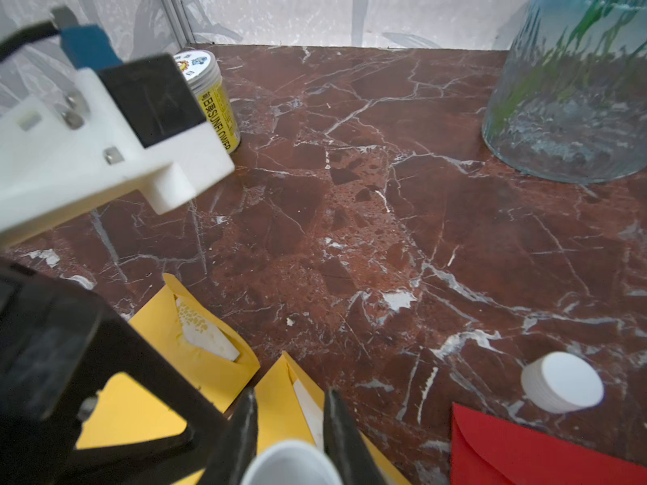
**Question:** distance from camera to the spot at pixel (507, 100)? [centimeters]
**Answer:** 24.6 cm.

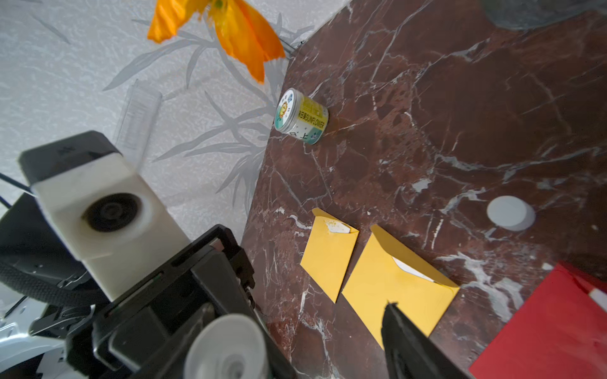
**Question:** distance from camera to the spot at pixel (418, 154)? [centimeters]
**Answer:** 26.5 cm.

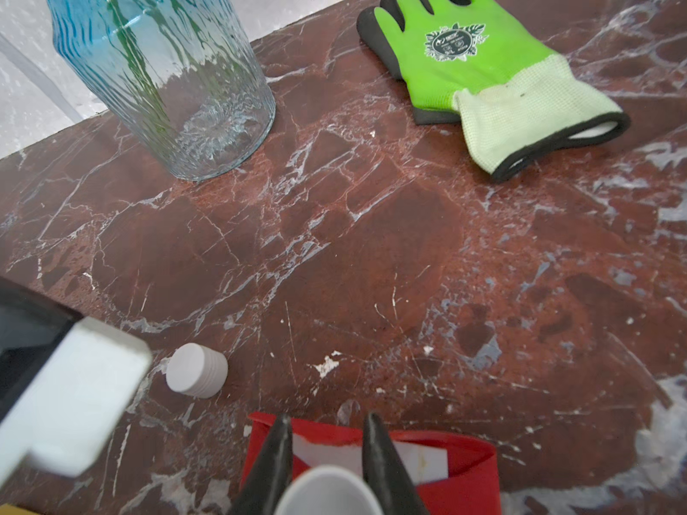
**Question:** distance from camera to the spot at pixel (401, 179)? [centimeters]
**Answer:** 20.1 cm.

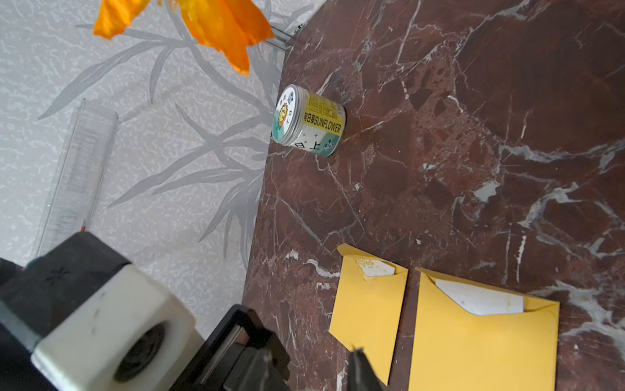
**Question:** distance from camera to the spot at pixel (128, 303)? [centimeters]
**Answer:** 8.8 cm.

